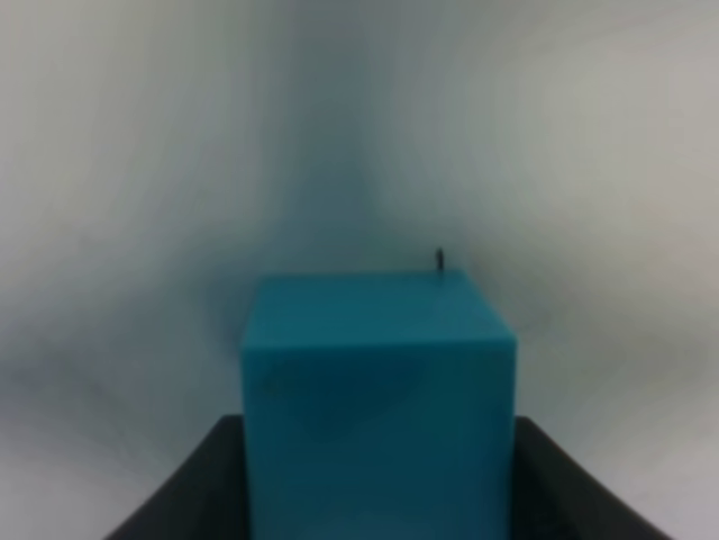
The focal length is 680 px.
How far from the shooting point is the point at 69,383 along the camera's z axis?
0.142 metres

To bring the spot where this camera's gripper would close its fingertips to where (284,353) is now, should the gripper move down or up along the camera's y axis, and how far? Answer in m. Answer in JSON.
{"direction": "up", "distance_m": 0.019}

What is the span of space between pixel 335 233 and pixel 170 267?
3.4cm

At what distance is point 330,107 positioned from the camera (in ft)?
0.428

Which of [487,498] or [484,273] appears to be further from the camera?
[484,273]

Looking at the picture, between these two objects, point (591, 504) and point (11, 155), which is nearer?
point (591, 504)

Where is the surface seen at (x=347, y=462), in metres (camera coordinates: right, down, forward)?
(-0.003, 0.028, 0.103)

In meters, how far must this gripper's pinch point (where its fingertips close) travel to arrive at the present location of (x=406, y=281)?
0.032

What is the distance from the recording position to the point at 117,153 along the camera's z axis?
13.1 cm

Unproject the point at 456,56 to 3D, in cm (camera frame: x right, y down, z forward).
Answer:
(1.7, -4.1, 12.9)

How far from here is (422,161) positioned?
0.134 m

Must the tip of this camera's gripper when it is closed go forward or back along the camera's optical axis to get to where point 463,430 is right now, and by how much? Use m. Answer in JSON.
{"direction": "back", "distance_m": 0.020}

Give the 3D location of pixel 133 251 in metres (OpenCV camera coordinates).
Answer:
(-0.046, -0.005, 0.136)

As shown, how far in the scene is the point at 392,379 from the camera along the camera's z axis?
10.1 centimetres

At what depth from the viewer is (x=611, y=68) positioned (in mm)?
131

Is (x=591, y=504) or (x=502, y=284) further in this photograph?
(x=502, y=284)

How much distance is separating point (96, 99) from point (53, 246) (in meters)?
0.030

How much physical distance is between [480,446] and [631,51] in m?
0.080

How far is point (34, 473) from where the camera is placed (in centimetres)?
14.7

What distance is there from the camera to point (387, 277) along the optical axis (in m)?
0.139

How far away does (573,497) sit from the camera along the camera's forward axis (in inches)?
3.50

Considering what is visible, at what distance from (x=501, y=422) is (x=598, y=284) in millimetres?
51

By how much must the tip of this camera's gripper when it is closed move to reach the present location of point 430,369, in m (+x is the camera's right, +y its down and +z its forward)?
(0.006, -0.016, -0.022)

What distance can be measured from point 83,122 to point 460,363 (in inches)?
3.28
